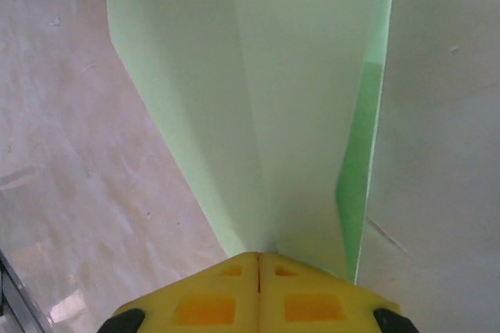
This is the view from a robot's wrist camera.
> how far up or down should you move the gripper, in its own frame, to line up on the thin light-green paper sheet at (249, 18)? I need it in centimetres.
up: 6.0
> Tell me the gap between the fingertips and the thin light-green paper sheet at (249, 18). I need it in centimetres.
6.4
